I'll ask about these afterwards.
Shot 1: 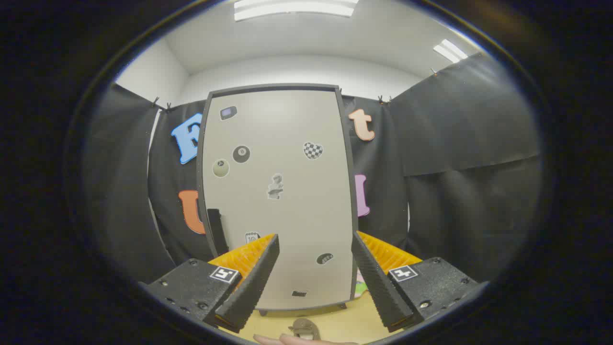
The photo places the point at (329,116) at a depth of 15.0 in.
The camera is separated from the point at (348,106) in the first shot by 38.1 in.
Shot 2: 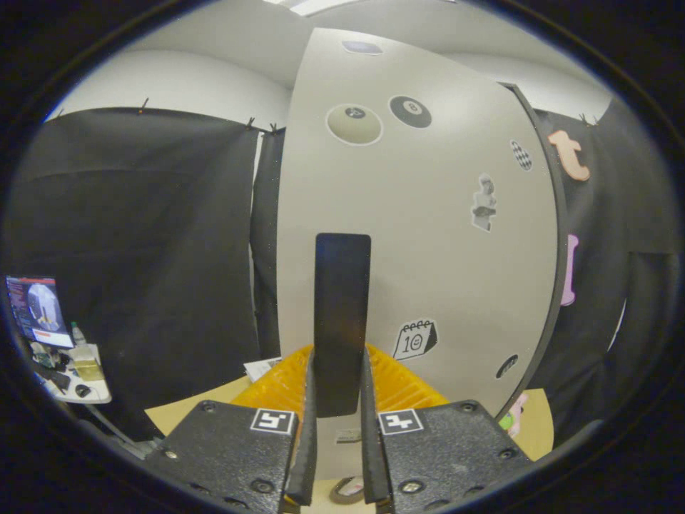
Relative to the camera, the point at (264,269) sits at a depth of 42.3 in.
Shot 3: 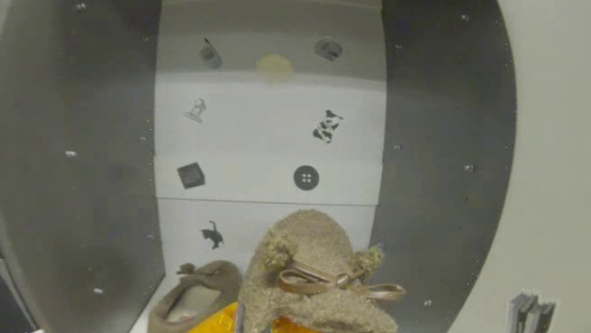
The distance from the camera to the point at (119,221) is 10.9 in.
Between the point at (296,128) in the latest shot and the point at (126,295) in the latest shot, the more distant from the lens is the point at (296,128) in the latest shot.
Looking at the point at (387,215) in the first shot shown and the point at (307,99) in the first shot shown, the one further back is the point at (387,215) in the first shot shown.
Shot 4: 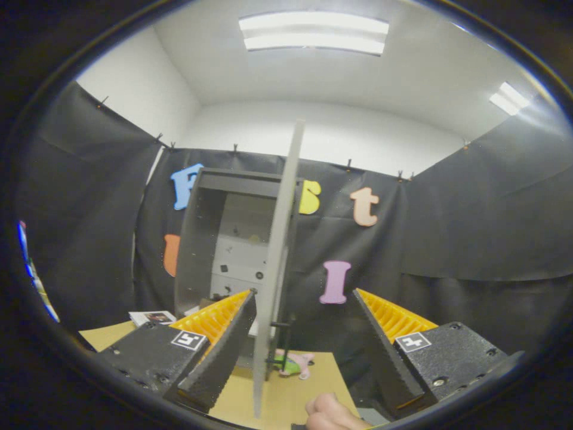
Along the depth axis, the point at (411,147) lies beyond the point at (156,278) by 18.2 in.
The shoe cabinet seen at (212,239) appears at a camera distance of 32.6 in.
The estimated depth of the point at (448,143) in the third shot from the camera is 10.0 in.
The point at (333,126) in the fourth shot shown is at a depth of 62.5 in.
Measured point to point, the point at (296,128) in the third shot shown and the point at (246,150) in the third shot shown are 3.0 in apart.
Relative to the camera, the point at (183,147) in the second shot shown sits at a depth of 29.6 in.
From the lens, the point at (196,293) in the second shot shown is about 33.9 in away.
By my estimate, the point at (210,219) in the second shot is 36.2 in from the camera.
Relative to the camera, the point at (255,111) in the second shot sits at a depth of 55.9 in.
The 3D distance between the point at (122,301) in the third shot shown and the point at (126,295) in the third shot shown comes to 0.5 in.
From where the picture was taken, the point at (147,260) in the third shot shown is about 13.6 in away.
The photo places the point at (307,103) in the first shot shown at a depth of 14.9 in.
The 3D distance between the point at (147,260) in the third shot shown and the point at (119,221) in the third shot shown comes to 4.1 in.
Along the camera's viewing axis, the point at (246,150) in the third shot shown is 15.3 in out.
